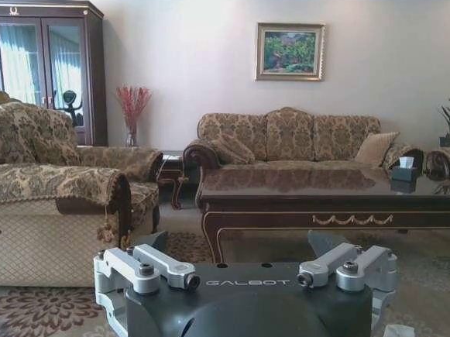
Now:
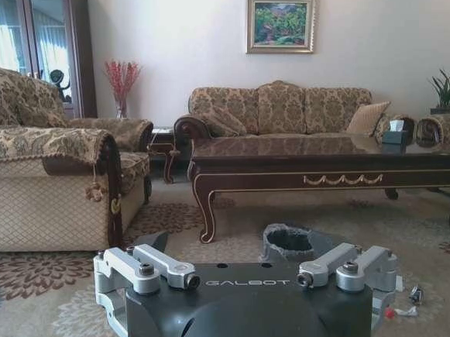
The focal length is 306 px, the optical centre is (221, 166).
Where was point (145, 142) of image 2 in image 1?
[155, 171]
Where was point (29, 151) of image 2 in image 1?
[44, 191]
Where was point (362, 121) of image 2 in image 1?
[370, 150]
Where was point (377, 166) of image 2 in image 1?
[387, 207]
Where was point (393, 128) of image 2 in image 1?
[402, 165]
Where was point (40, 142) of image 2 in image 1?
[54, 183]
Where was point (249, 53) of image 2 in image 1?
[258, 79]
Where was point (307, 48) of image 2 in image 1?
[316, 76]
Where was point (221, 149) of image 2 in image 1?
[231, 185]
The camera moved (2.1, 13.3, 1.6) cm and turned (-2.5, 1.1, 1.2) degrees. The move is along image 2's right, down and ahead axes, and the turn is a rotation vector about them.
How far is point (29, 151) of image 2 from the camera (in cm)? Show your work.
Match in image 1: (44, 191)
Lens distortion: small
Without the rotation = (44, 191) rotated by (2.5, -1.1, -1.2) degrees = (37, 182)
Parallax in y = 182 − 151 = 31 px
Pixels from centre = 182 − 166 = 16 px
Depth = (focal length × move down − pixels from centre × move ahead) ÷ parallax = (306 × 13.3 − 16 × 1.6) ÷ 31 = (4069.8 − 25.6) ÷ 31 = 4044.2 ÷ 31 = 130.5 cm
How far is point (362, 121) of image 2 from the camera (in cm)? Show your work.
Match in image 1: (370, 150)
Lens distortion: small
Without the rotation = (370, 150) rotated by (2.5, -1.1, -1.2) degrees = (363, 134)
Parallax in y = 134 − 121 = 13 px
Pixels from centre = 134 − 166 = -32 px
Depth = (focal length × move down − pixels from centre × move ahead) ÷ parallax = (306 × 13.3 − (-32) × 1.6) ÷ 13 = (4069.8 − (-51.2)) ÷ 13 = 4121 ÷ 13 = 317.0 cm
